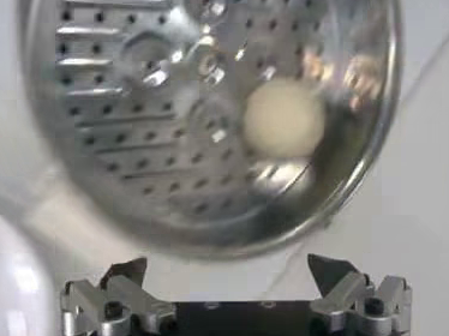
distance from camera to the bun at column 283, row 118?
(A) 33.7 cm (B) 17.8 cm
(A) 33.7 cm
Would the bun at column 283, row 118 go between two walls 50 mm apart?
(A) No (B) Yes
(A) No
